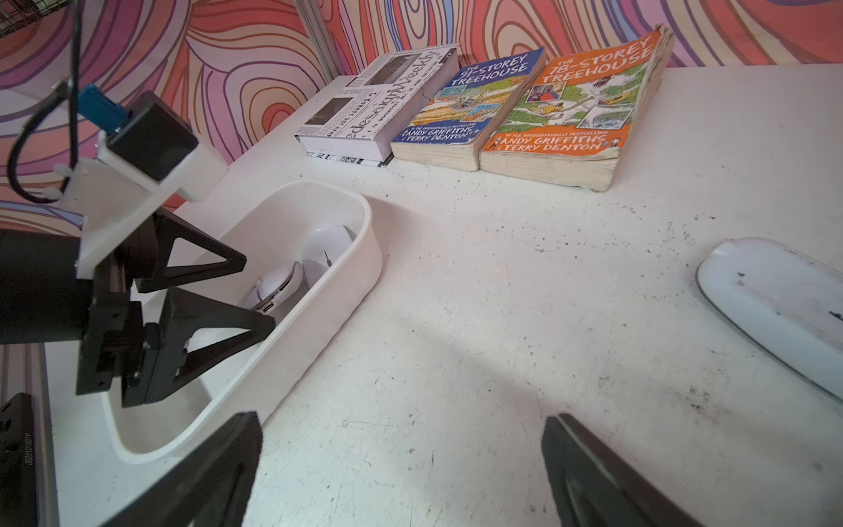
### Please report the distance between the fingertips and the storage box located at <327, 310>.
16.7 cm

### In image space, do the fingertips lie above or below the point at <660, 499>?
above

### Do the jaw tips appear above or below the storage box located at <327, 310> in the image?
below

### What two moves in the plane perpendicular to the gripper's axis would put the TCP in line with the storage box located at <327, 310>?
left: 6.8 cm; down: 5.6 cm

